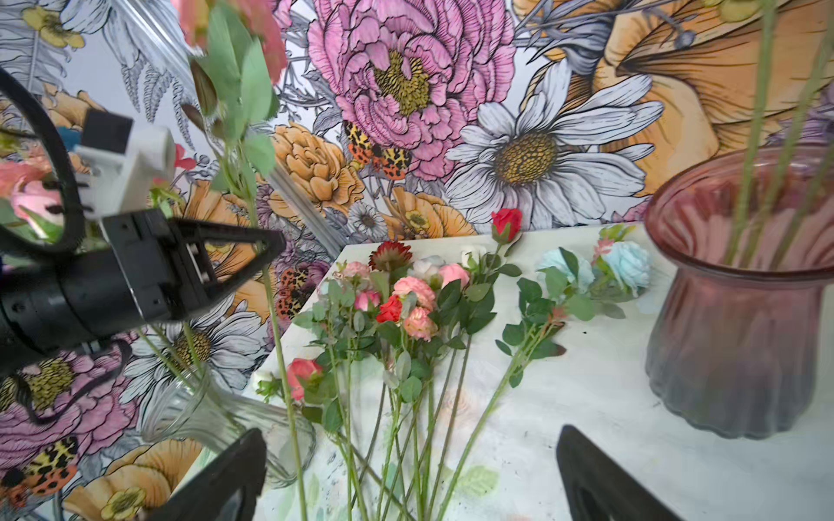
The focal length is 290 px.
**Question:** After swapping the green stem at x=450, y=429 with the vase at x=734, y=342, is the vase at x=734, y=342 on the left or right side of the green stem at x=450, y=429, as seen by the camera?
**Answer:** Left

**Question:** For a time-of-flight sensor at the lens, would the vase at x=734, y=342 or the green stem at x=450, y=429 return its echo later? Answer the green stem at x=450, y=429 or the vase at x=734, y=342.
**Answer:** The green stem

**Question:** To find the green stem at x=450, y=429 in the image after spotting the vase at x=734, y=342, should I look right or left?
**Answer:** Left

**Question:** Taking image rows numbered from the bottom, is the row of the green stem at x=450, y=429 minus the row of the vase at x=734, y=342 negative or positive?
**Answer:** Negative

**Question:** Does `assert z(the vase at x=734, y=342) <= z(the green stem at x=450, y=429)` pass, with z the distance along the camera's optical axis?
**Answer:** Yes

